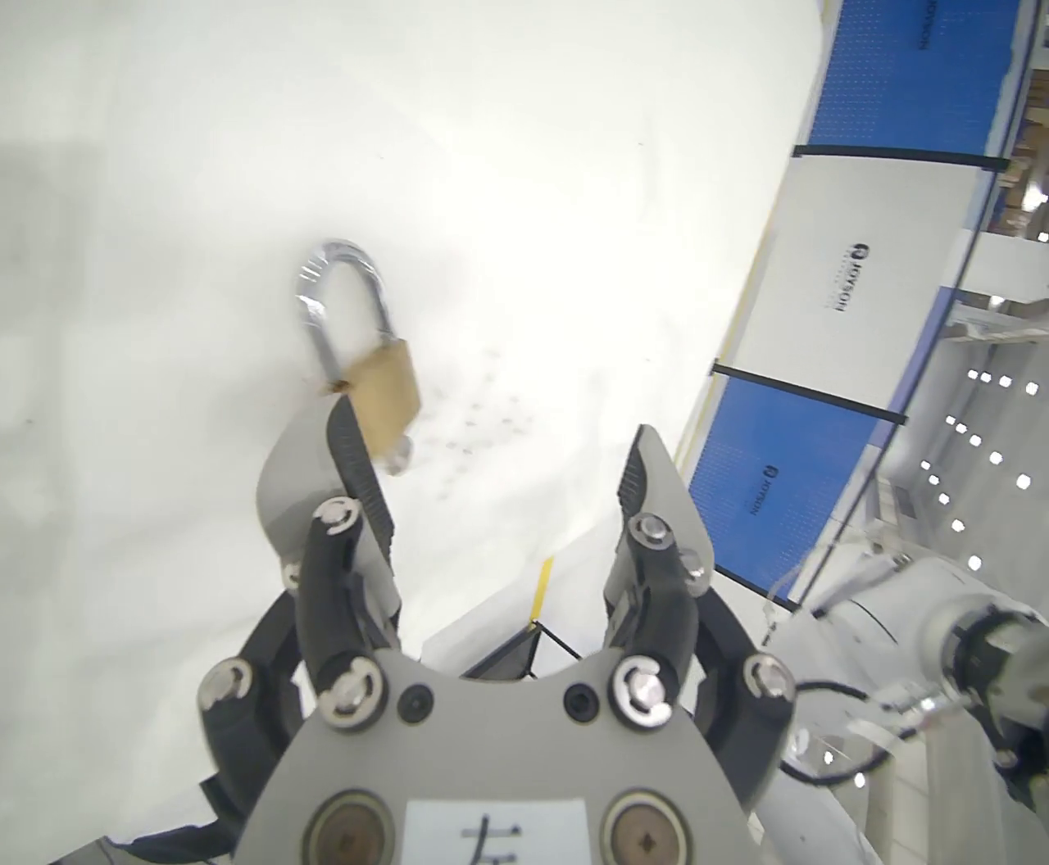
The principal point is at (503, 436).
Identify the brass padlock and give its position relative to the camera as x, y, z in mm, using the axes x right, y down, z forward.

(-52, -19, 157)

Where would the silver shackle be in the camera's coordinate system (x right, y down, z forward)? Give x, y, z in mm.

(-62, -62, 132)

